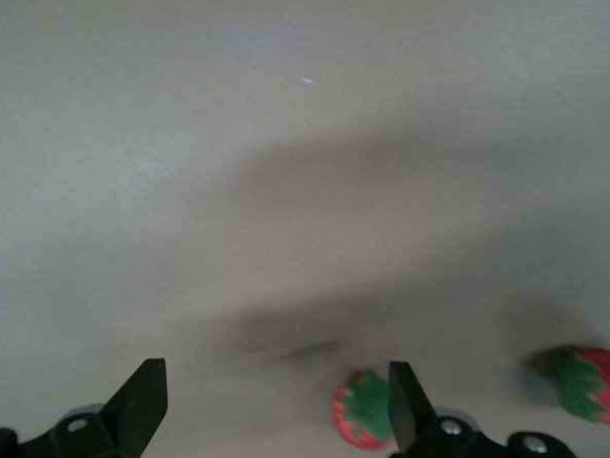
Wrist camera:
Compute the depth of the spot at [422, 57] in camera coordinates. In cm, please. It's 16.3 cm away.
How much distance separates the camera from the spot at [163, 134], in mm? Its depth is about 173 mm.
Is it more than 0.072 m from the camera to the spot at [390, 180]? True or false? True.
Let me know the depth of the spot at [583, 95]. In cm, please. About 16.4 cm.
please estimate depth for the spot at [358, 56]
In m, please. About 0.164 m.
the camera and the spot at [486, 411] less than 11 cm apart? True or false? False.
